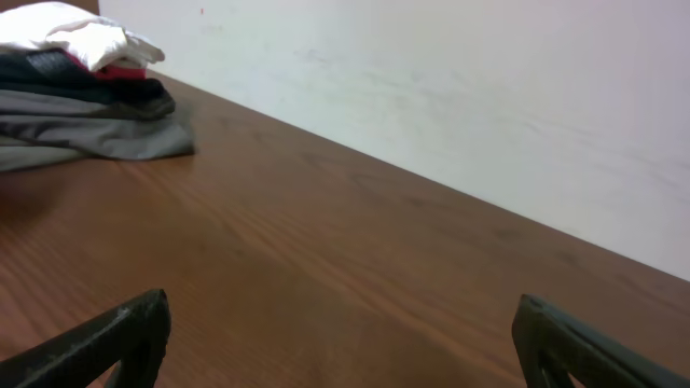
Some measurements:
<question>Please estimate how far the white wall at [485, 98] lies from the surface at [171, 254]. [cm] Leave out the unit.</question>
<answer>48.1</answer>
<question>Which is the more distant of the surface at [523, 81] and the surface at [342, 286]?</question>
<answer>surface at [523, 81]</answer>
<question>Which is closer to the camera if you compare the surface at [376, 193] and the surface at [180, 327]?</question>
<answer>surface at [180, 327]</answer>
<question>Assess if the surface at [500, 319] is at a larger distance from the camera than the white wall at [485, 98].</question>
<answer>no</answer>
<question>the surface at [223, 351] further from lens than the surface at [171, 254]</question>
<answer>no</answer>
